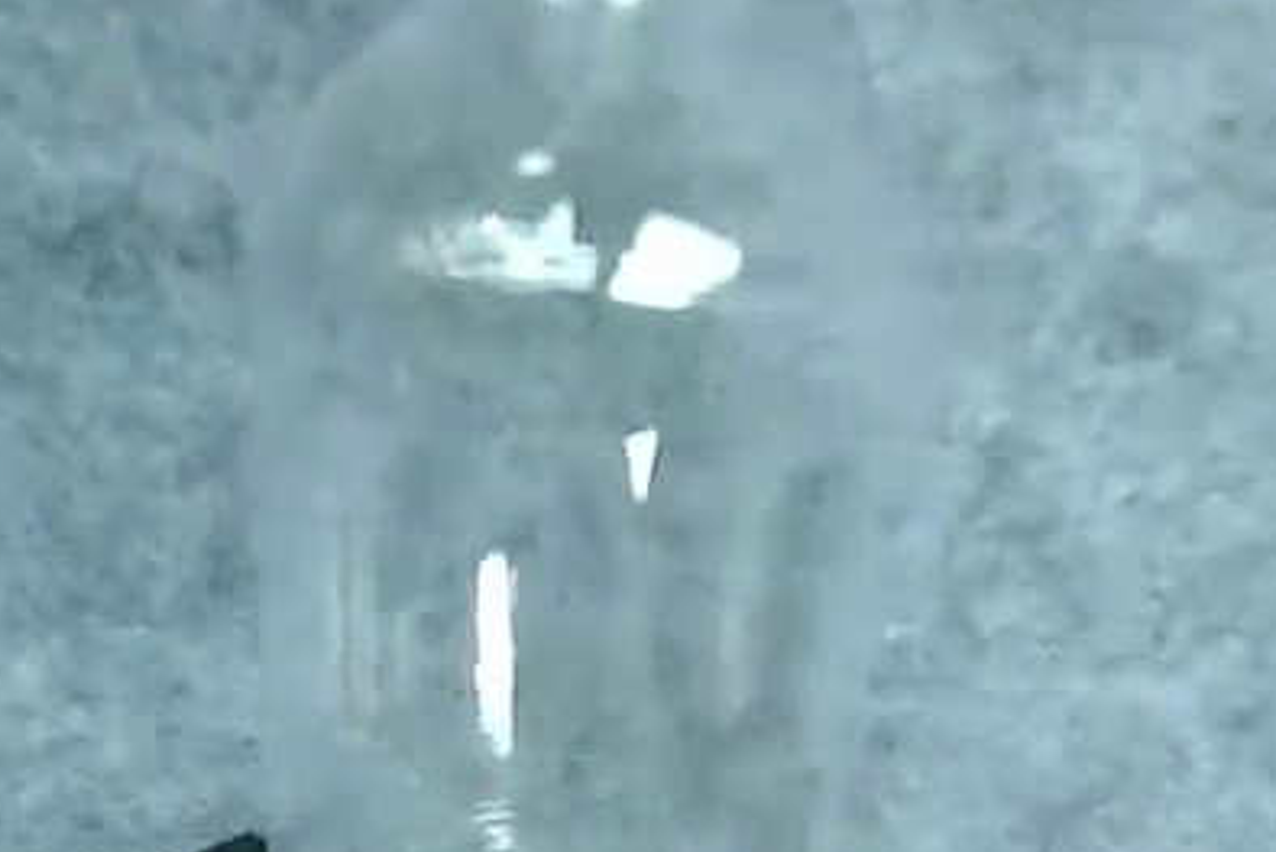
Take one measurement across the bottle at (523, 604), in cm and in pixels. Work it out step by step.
Actual span ~ 5.2 cm
Endpoints: (263, 604), (876, 604)
Span in pixels = 876 - 263 = 613 px
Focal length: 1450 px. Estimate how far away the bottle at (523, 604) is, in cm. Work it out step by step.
Depth = focal length * actual span / span in pixels = 1450 * 5.2 / 613 = 12.3 cm
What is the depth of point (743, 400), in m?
0.115
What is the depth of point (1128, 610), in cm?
12.1
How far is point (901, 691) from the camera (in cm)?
12.6
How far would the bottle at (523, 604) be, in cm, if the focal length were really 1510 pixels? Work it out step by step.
Depth = focal length * actual span / span in pixels = 1510 * 5.2 / 613 = 12.8 cm
